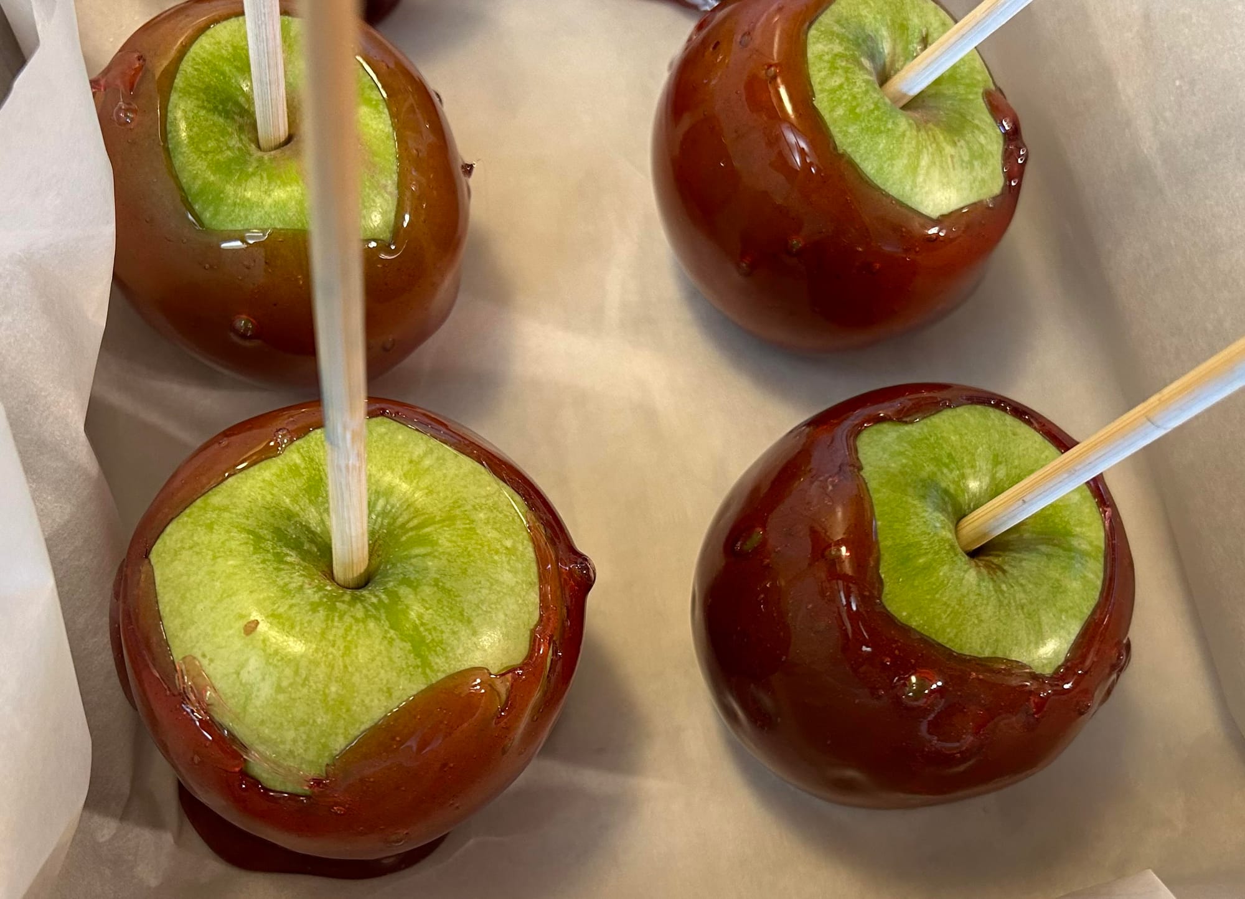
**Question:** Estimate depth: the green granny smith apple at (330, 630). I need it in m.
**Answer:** About 0.310 m from the camera.

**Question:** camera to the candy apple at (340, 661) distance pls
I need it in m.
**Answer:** Around 0.309 m.

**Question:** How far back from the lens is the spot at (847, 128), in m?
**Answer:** Maybe 0.372 m.

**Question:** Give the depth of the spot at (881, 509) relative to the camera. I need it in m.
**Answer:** I'd say 0.341 m.

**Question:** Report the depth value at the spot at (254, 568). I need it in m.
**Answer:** I'd estimate 0.315 m.

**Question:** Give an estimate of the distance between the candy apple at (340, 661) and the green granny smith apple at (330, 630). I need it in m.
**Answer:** Looks like 0.005 m.

